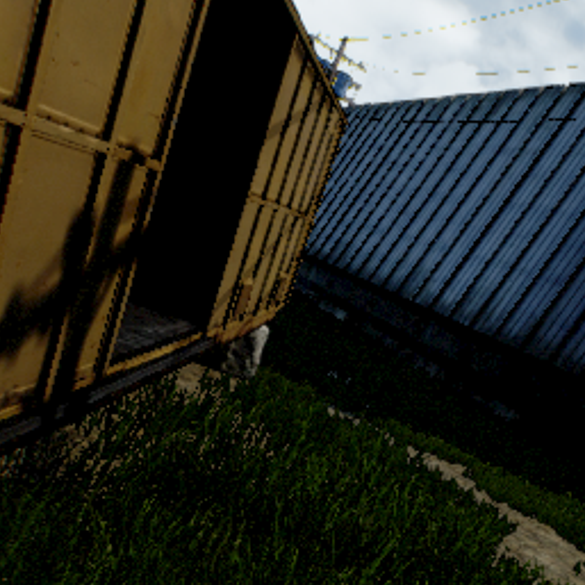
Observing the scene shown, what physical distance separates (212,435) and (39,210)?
11.1 ft

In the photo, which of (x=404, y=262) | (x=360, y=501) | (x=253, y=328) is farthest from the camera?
(x=404, y=262)

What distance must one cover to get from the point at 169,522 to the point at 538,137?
25164 millimetres

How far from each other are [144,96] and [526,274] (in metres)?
19.1

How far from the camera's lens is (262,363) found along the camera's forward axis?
1211cm

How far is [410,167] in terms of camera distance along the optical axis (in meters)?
34.6

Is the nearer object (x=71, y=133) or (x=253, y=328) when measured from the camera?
(x=71, y=133)

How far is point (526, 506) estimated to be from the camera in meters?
9.87

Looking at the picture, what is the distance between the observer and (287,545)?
14.4ft

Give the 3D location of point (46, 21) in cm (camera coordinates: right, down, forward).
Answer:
(-95, -105, 339)

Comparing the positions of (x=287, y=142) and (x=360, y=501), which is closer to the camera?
(x=360, y=501)

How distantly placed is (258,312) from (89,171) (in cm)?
646

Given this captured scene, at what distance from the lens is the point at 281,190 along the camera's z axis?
9.31 m

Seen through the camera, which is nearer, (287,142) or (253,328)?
(287,142)

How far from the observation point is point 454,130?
1301 inches

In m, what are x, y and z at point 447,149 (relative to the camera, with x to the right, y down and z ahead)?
(6.87, -6.01, 32.43)

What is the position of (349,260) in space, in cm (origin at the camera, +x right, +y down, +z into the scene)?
(274, -126, 3361)

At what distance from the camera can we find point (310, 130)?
10063mm

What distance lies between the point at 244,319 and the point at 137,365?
391cm

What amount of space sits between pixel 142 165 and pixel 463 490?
6588 mm

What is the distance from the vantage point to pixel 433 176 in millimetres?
31937

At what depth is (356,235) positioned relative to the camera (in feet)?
115

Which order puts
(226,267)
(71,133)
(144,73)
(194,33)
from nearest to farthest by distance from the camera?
(71,133) < (144,73) < (194,33) < (226,267)
